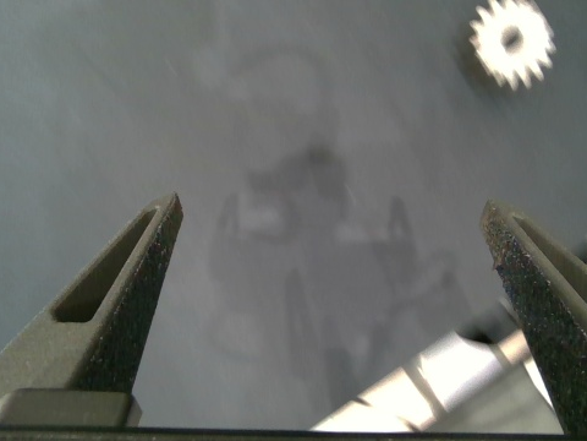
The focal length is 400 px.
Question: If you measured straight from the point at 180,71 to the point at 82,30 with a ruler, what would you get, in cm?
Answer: 6.1 cm

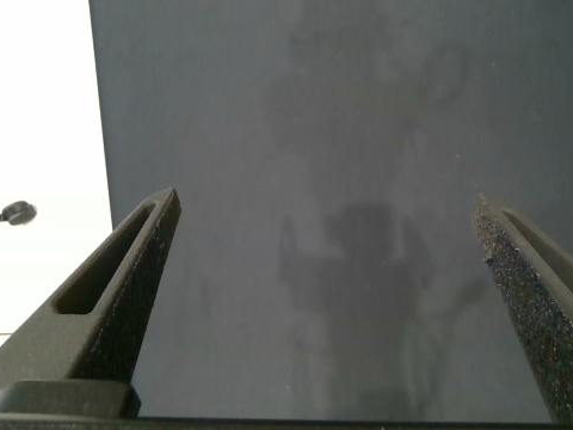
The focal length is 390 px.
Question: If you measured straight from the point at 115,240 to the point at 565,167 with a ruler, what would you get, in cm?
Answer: 34.4 cm

